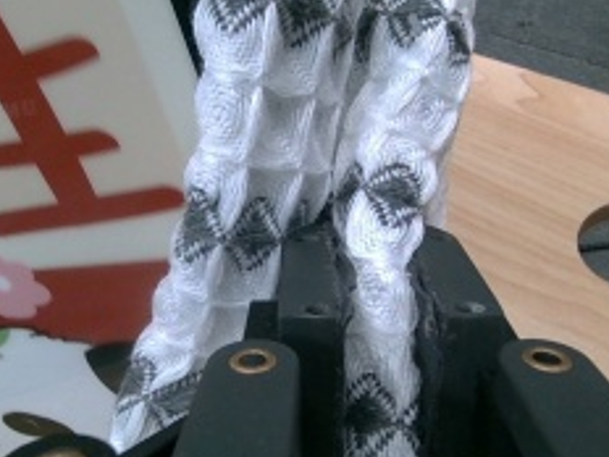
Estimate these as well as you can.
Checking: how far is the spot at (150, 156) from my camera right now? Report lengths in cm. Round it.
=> 9 centimeters
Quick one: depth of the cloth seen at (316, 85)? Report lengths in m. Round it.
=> 0.09 meters
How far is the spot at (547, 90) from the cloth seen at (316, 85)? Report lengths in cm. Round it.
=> 29 centimeters
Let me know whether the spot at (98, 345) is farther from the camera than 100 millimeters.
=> yep
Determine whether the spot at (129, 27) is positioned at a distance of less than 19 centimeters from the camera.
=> yep
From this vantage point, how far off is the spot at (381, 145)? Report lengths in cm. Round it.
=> 9 centimeters
